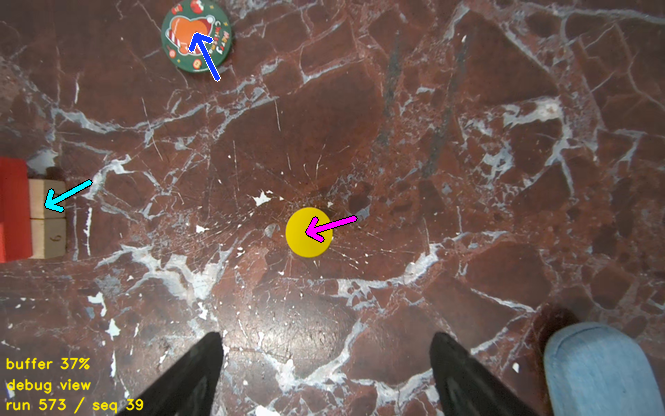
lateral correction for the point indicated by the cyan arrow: Left
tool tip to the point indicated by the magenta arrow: 67 millimeters
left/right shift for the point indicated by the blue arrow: Left: 87 millimeters
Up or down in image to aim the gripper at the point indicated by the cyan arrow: Up
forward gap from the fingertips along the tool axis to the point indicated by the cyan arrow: 83 millimeters
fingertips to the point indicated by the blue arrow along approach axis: 137 millimeters
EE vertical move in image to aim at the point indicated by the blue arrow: Up
